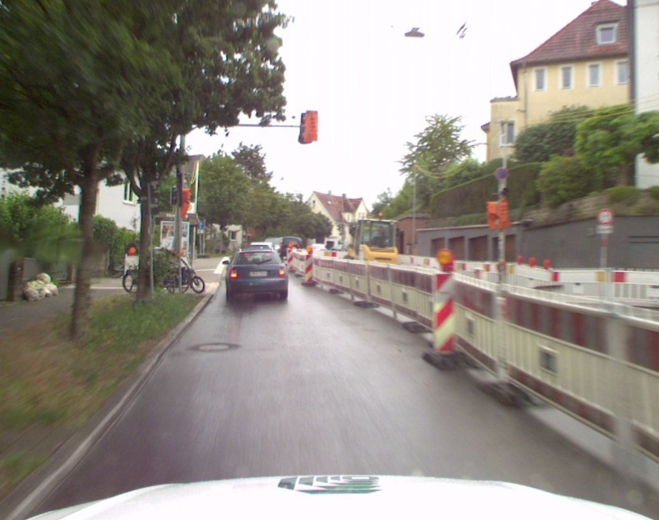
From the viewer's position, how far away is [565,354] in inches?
198

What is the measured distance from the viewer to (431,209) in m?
35.1

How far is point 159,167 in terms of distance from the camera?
692 inches

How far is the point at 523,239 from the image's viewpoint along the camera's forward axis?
23.1 metres

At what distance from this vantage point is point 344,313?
13.4 meters

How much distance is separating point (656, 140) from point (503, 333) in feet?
50.4

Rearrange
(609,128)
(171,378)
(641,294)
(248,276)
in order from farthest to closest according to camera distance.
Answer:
(609,128) > (641,294) > (248,276) > (171,378)

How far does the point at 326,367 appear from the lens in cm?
766

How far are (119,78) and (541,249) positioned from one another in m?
18.2

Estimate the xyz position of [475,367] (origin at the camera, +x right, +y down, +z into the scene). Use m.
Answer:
(1.77, 1.29, 7.57)

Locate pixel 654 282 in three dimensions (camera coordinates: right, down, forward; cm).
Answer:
(847, 57, 1623)

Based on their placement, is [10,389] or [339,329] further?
[339,329]

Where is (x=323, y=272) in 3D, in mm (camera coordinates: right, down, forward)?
(-224, 384, 21136)

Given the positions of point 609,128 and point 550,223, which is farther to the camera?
point 550,223

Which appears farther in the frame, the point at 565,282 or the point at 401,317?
the point at 565,282

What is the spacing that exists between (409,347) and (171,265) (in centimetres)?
812

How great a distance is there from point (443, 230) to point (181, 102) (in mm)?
21855

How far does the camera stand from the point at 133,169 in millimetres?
14595

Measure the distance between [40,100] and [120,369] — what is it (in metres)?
3.74

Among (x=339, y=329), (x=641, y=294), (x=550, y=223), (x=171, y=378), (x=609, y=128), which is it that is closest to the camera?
(x=171, y=378)

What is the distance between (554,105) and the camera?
1486 inches

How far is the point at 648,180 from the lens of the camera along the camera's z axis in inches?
812

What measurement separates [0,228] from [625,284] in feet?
56.7
